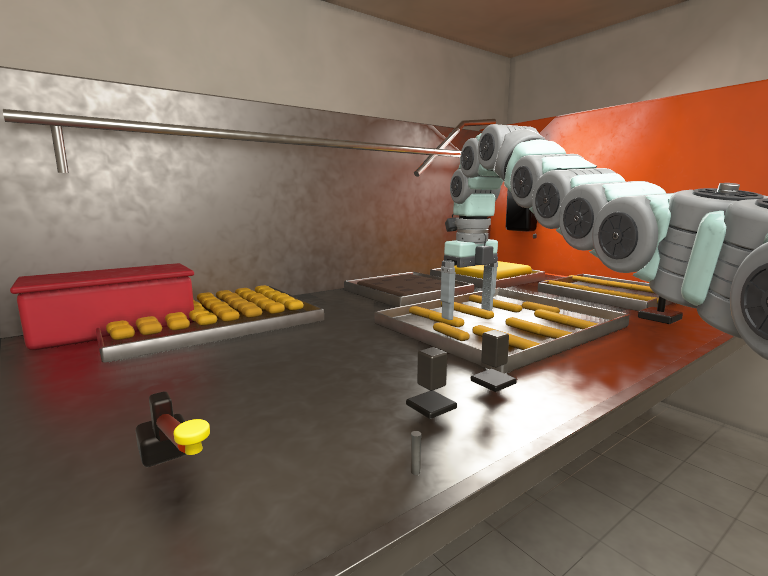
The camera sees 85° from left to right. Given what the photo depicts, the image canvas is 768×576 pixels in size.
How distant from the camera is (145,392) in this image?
119.9 cm

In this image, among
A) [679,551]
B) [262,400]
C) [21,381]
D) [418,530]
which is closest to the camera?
[418,530]

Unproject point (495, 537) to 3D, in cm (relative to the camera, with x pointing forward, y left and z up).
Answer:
(175.4, -46.7, -104.6)

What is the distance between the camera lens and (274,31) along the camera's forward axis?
2.363 meters

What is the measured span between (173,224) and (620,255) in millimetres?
2076

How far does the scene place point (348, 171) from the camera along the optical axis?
2.585 metres

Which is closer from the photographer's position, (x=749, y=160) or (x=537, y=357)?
(x=537, y=357)

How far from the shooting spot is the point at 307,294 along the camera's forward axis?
2434 mm

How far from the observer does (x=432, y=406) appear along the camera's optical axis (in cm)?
102.8

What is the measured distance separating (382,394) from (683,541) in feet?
5.085

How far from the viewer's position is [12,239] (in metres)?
1.715

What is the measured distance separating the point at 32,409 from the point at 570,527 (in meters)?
2.000

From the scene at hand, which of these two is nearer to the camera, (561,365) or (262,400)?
(262,400)

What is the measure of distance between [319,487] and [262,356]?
0.750 metres

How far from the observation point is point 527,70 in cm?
341.5

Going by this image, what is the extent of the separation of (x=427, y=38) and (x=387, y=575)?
3237 mm

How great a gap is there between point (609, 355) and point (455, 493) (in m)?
0.968

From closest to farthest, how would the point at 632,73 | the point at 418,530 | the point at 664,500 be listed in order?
the point at 418,530
the point at 664,500
the point at 632,73

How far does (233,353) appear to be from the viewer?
150.1cm

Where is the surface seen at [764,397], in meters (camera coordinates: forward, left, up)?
(2.459, -2.236, -0.643)

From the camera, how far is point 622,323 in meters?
1.755

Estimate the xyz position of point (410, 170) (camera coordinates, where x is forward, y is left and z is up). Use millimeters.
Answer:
(2869, -182, 806)
